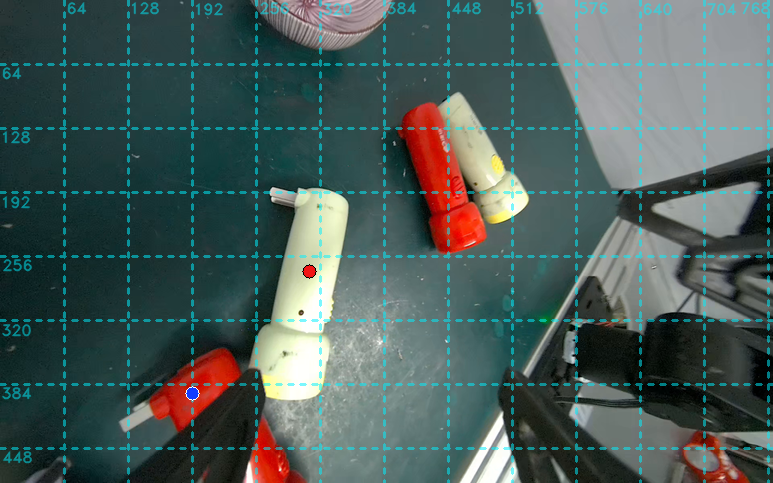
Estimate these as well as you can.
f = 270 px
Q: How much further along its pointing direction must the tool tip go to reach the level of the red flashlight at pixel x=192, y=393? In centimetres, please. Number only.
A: 2.7
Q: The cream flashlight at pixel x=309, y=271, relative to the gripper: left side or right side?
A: left
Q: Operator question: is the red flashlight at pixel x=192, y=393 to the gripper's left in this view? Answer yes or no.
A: yes
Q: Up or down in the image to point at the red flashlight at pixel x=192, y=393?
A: down
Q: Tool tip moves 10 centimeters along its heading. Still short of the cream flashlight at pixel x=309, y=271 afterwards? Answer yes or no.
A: no
